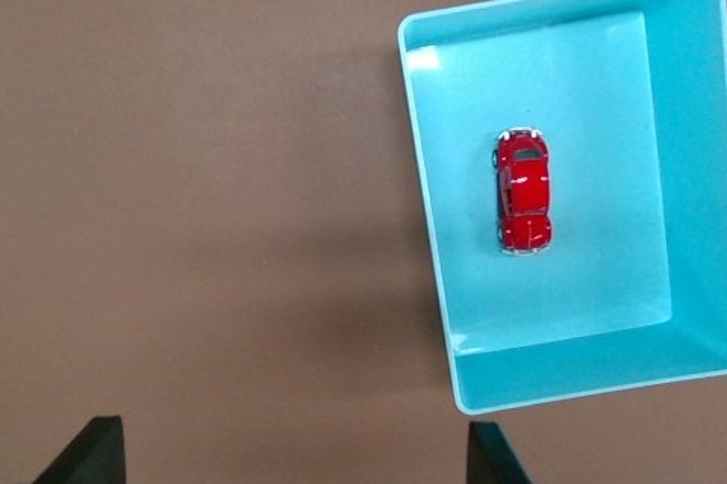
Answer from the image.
gripper to the small red car move?? left right up down fwd back
a. left by 169 millimeters, then down by 77 millimeters, then forward by 350 millimeters
b. left by 169 millimeters, then up by 77 millimeters, then forward by 350 millimeters
c. right by 169 millimeters, then down by 77 millimeters, then forward by 350 millimeters
d. right by 169 millimeters, then up by 77 millimeters, then forward by 350 millimeters
=> d
